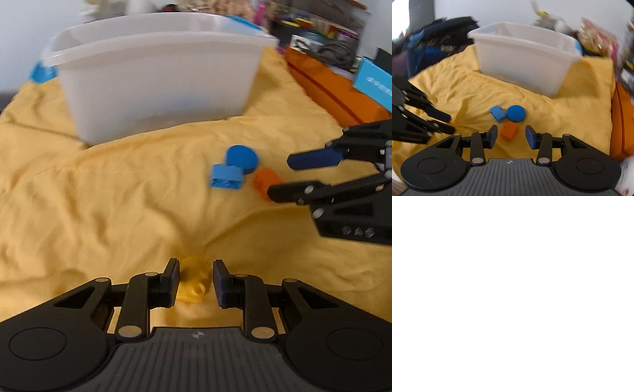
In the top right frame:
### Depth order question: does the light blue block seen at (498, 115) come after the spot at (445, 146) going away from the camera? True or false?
true

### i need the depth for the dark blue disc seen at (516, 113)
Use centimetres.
21.9 centimetres

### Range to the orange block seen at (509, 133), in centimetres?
18.3 centimetres

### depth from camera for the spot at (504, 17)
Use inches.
28.9 inches

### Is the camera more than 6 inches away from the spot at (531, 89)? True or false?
true

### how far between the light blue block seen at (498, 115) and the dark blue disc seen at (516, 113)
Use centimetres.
3.6 centimetres

